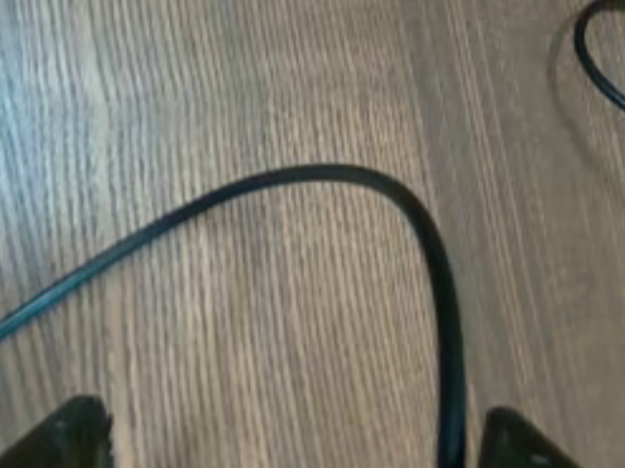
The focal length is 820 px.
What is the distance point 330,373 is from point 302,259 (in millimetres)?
32

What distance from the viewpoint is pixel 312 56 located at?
0.726 ft

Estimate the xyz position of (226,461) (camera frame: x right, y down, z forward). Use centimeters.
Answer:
(-2.2, 5.7, 21.3)

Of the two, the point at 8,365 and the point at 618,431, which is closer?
the point at 8,365

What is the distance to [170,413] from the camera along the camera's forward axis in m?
0.207

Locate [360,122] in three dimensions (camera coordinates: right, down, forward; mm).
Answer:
(13, -31, 228)

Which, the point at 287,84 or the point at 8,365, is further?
the point at 287,84

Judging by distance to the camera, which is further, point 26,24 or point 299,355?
point 299,355

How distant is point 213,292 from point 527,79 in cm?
11.9

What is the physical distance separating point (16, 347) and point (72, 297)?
0.65 inches

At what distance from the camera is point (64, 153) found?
194mm

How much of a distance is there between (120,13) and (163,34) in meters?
0.012

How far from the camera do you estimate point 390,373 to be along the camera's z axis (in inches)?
9.17

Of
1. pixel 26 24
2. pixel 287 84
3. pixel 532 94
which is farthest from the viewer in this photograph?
pixel 532 94

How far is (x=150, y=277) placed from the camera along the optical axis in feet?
0.668

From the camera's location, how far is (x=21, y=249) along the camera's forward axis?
0.626ft

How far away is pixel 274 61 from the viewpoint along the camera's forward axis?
21.7cm

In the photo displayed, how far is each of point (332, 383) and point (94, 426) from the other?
140mm

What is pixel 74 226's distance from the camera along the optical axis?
7.70 inches

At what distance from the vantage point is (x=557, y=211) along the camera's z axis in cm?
25.8

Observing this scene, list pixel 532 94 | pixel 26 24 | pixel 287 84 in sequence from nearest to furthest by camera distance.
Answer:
1. pixel 26 24
2. pixel 287 84
3. pixel 532 94

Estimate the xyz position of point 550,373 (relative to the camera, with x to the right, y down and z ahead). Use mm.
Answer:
(72, 42, 256)

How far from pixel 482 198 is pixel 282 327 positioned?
0.241 feet
